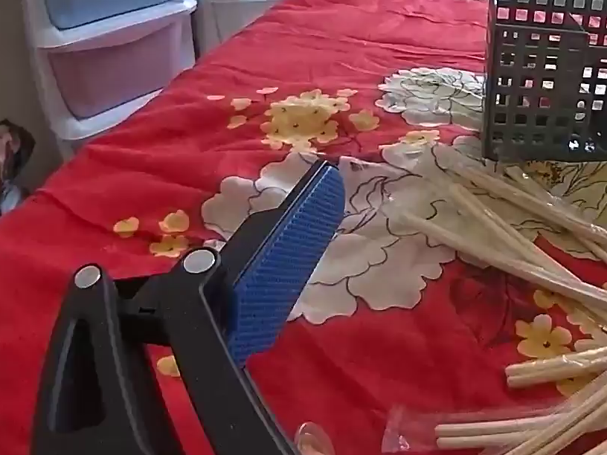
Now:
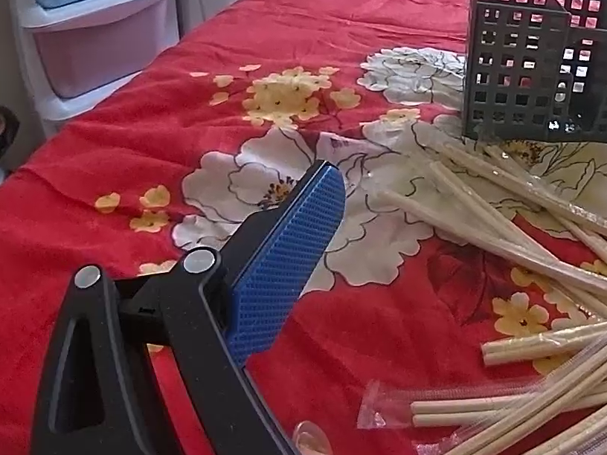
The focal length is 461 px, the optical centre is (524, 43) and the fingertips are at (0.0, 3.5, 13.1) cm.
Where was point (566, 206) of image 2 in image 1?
[587, 226]
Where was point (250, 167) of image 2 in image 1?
[270, 192]
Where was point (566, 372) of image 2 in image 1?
[590, 392]
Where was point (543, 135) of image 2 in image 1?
[563, 155]
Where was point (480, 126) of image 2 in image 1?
[500, 147]
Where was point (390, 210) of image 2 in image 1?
[411, 234]
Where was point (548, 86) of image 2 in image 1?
[568, 106]
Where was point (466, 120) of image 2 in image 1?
[485, 141]
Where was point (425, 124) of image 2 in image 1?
[445, 146]
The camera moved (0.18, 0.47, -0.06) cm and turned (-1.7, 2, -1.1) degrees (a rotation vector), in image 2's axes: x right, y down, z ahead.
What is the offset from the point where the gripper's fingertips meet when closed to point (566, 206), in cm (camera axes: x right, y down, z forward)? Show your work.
In image 1: (587, 226)
Lens distortion: too large to triangulate
Depth ~ 25.8 cm
Right of the camera ~ 2.5 cm
Down from the camera ~ 9.6 cm
Offset = (right, down, depth) - fingertips = (2.5, 9.6, 25.8) - (0.0, 3.5, 13.1) = (2.5, 6.1, 12.7) cm
Would the fingertips close on that exact spot? no
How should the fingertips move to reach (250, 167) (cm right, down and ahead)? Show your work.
In image 1: (270, 192)
Lens distortion: too large to triangulate
Depth ~ 22.5 cm
Right of the camera ~ -15.9 cm
Down from the camera ~ 7.2 cm
Offset = (right, down, depth) - fingertips = (-15.9, 7.2, 22.5) - (0.0, 3.5, 13.1) = (-15.9, 3.7, 9.4) cm
Would the fingertips close on that exact spot? no
